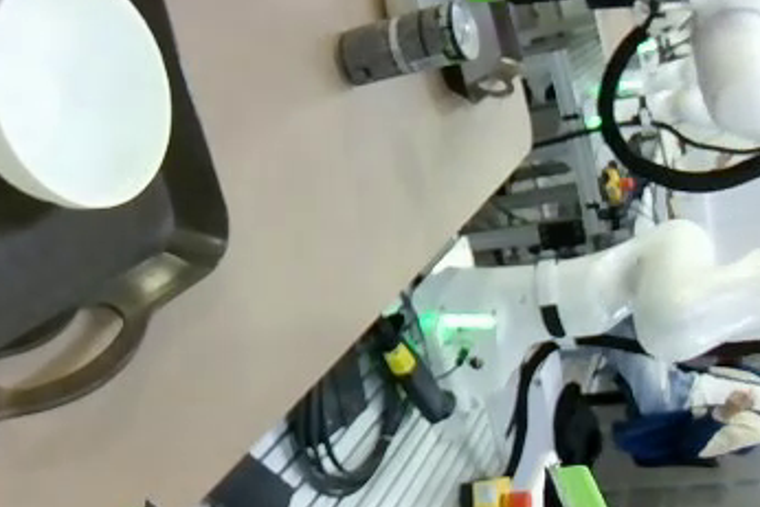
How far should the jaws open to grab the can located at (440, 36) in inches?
1.9in

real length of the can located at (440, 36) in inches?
4.8in

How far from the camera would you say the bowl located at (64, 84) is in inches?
13.1in

